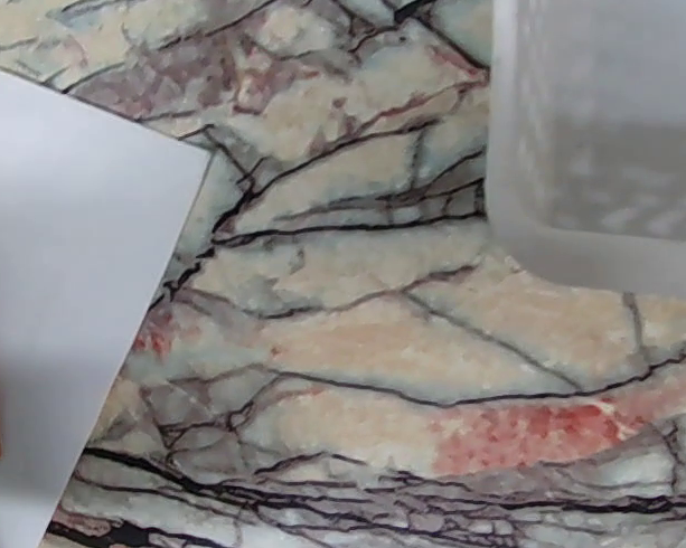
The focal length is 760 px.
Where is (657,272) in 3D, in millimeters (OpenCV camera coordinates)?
(65, 1, 142)

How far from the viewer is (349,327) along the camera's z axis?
0.811 ft

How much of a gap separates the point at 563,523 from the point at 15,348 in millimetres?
220

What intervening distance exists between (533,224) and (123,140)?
0.606 feet

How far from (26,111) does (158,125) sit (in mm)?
70

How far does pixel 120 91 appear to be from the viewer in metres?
0.28

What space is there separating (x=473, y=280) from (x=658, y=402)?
7.3 cm

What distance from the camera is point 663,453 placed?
0.21 m

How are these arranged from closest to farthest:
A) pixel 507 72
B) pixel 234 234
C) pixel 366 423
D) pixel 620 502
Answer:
pixel 507 72 → pixel 620 502 → pixel 366 423 → pixel 234 234

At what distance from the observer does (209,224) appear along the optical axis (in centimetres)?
26.6

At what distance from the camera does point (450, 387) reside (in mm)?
235

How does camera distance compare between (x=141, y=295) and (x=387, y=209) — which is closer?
(x=387, y=209)

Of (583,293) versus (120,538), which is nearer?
(583,293)

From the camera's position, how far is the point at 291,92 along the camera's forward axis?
10.31 inches

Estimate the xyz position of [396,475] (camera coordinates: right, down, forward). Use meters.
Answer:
(0.019, 0.065, 0.237)

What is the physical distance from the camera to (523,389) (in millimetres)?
228

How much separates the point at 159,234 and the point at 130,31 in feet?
0.29

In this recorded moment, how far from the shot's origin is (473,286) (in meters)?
0.24

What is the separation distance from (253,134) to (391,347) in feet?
0.29

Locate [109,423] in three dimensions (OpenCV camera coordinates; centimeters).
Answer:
(-8.6, 5.8, 27.0)

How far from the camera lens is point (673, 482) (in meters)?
0.21

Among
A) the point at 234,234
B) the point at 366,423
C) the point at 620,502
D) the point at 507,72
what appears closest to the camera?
the point at 507,72

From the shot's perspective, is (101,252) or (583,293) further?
(101,252)
